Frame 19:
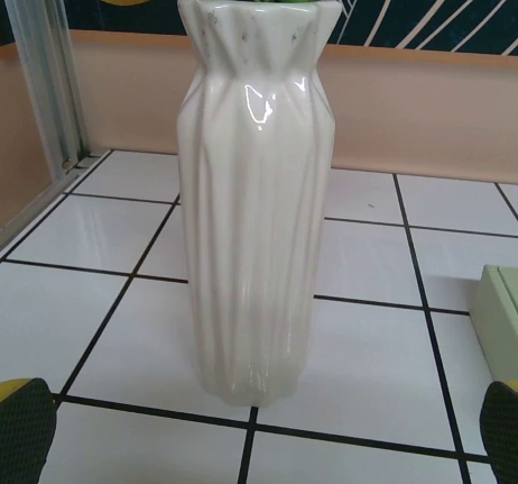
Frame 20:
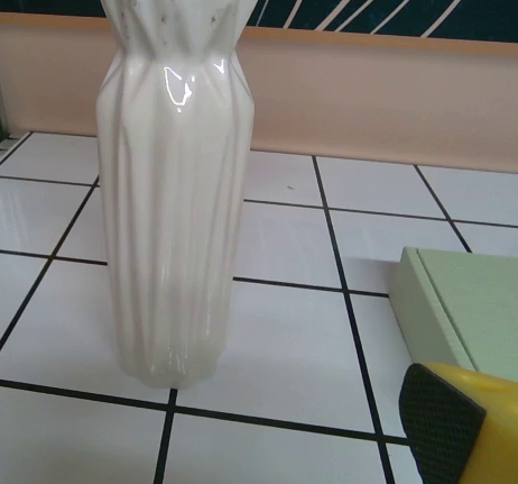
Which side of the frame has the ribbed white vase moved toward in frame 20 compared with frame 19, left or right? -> left
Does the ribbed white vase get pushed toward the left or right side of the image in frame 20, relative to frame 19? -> left
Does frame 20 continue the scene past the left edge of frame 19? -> no
